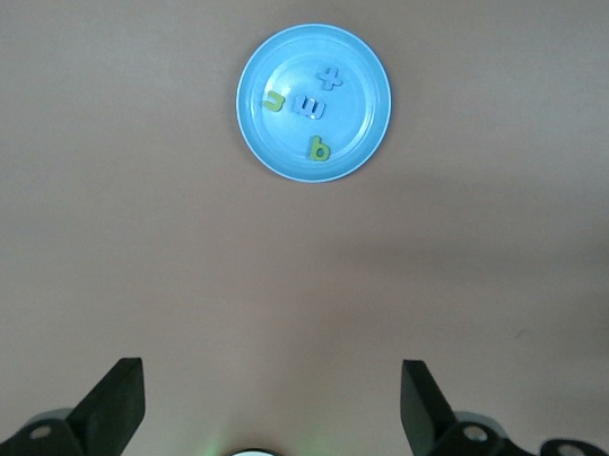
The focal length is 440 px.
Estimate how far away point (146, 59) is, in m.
0.579
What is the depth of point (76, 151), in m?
0.608
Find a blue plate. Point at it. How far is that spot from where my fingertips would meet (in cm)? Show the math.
Where the fingertips would meet: pixel (272, 384), depth ≈ 16.4 cm
Blue plate: pixel (314, 95), depth ≈ 58.1 cm
Forward = object depth - fingertip depth = 58.1 - 16.4 = 41.7 cm
Right of the fingertips ≈ 3.0 cm
Down from the fingertips ≈ -22.7 cm
Total distance = √(forward² + right² + down²) = √(41.7² + 3.0² + (-22.7)²) = 47.6 cm
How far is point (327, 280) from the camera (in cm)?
64.7
